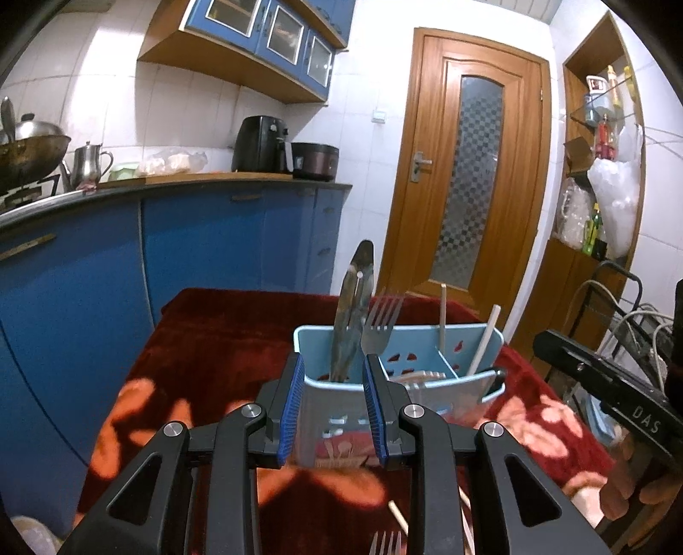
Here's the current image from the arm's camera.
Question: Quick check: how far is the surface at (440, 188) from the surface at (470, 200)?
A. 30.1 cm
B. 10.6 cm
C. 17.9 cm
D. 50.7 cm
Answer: C

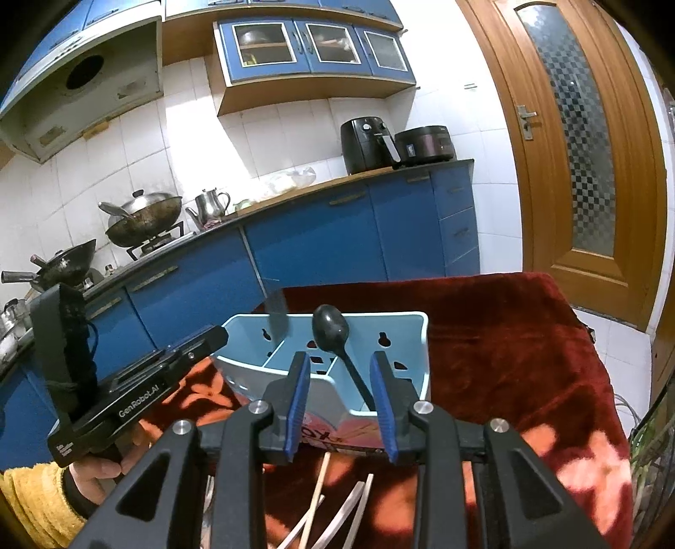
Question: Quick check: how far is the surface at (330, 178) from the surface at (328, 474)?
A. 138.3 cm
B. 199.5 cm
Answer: A

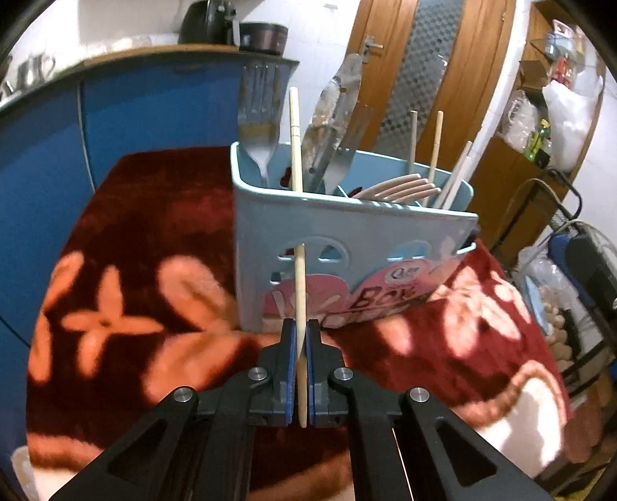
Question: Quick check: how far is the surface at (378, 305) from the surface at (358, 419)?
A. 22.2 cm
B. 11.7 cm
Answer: B

